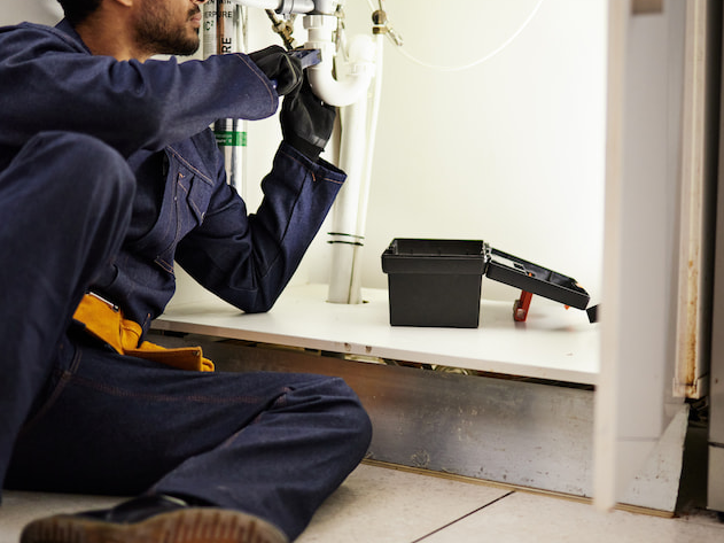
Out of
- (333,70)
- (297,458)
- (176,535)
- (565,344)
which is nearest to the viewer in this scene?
(176,535)

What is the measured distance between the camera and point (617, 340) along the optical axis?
765 mm

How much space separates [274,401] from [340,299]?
0.56 m

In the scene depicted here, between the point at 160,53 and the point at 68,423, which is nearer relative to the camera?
the point at 68,423

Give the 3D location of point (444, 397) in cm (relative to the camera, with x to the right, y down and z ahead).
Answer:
(12, 18, 142)

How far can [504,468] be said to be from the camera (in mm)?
1381

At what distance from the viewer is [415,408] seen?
145 cm

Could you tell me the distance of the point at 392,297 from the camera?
1.54 m

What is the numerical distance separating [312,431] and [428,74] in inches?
39.9

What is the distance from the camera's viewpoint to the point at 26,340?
2.84ft

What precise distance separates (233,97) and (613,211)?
62cm

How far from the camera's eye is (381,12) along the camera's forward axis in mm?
1761

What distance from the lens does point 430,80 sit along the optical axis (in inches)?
77.4

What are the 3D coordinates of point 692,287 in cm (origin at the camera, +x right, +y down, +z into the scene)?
(40, 2, 118)

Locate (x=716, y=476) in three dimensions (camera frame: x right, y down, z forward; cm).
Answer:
(44, 26, 122)

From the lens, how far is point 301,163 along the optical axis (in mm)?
1538

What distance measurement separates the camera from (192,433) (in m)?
1.19

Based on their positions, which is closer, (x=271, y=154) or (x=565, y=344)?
(x=565, y=344)

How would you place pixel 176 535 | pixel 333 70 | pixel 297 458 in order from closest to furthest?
pixel 176 535 → pixel 297 458 → pixel 333 70

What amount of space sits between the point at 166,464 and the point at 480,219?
0.95 m

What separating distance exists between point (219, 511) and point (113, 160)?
353 millimetres

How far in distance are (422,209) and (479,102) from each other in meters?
0.24

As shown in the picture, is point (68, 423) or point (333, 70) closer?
point (68, 423)
